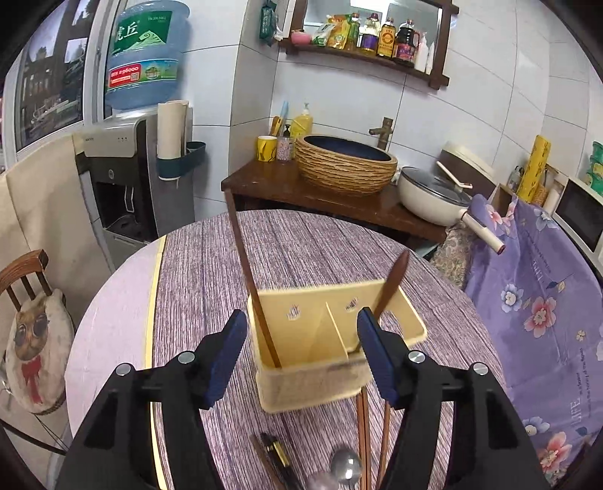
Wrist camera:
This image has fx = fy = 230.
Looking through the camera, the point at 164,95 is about 51 cm away.
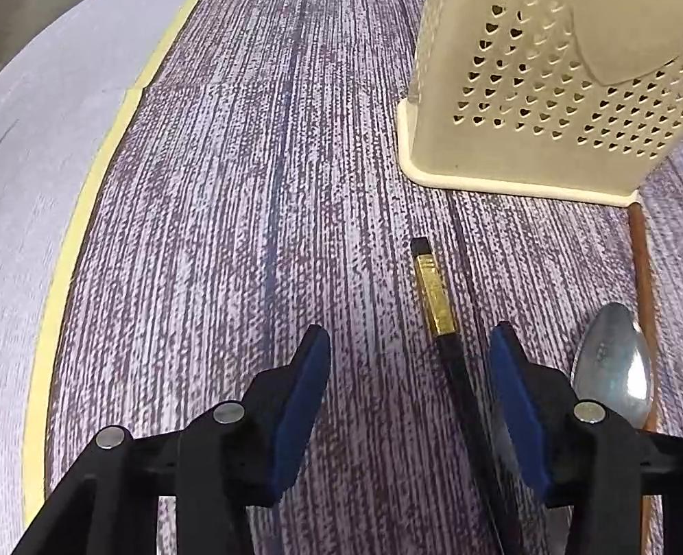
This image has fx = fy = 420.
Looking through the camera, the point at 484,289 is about 16 cm away.
